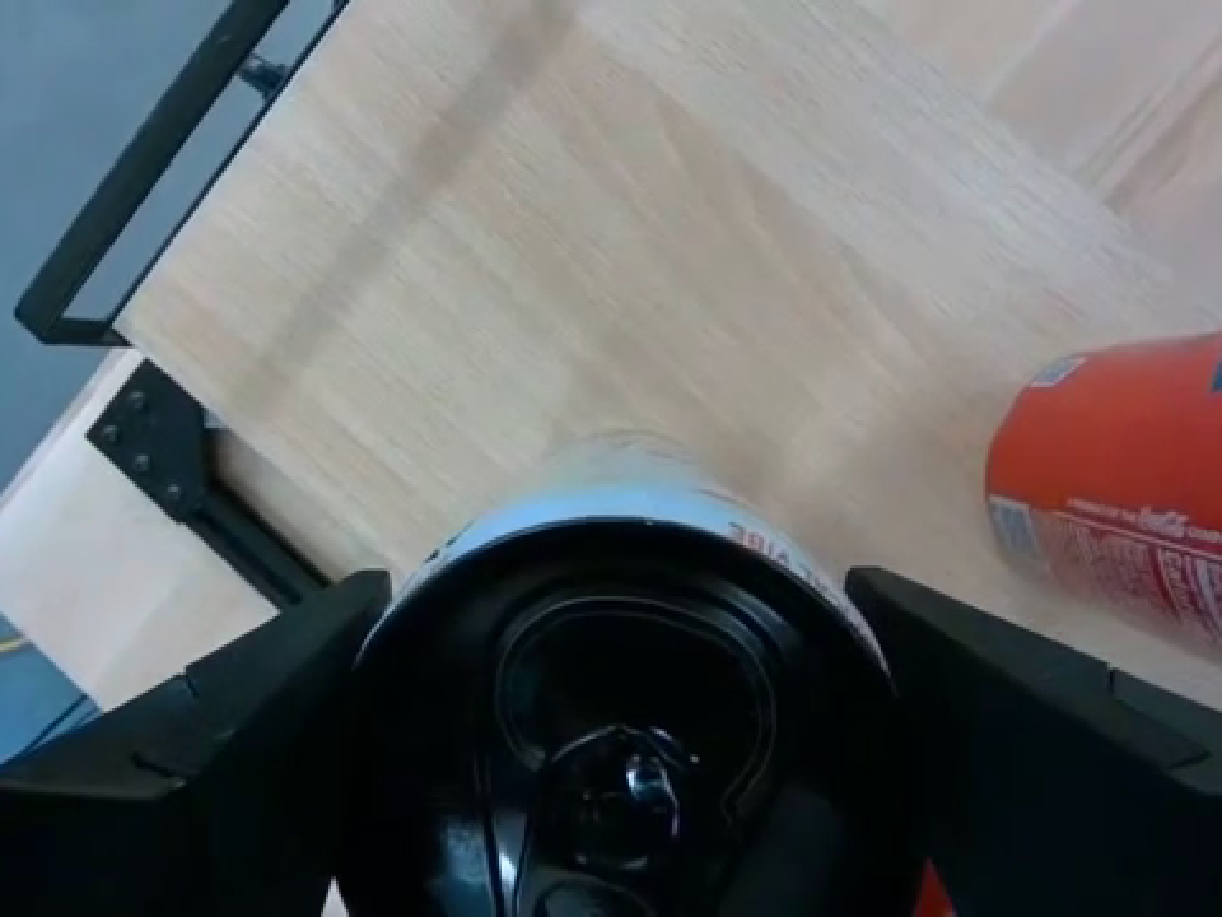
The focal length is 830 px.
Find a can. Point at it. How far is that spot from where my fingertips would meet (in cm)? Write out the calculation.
Where the fingertips would meet: pixel (626, 610), depth ≈ 11.0 cm
Can: pixel (632, 711), depth ≈ 8.0 cm
Forward = object depth − fingertip depth = 8.0 − 11.0 = -3.0 cm
Right of the fingertips ≈ -0.2 cm
Down from the fingertips ≈ 0.5 cm
Straight-line distance = √(forward² + right² + down²) = √((-3.0)² + (-0.2)² + 0.5²) = 3.0 cm
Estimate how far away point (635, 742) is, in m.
0.080
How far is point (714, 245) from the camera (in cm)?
21.9
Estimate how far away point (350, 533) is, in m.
0.237
